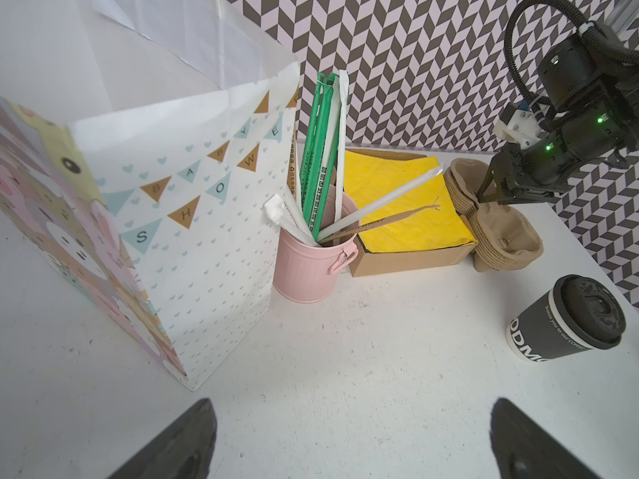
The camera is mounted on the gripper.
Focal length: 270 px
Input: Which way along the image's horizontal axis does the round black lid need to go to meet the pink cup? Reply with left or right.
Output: Left
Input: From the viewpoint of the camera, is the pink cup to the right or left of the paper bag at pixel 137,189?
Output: Right
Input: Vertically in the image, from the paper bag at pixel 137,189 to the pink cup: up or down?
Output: Down
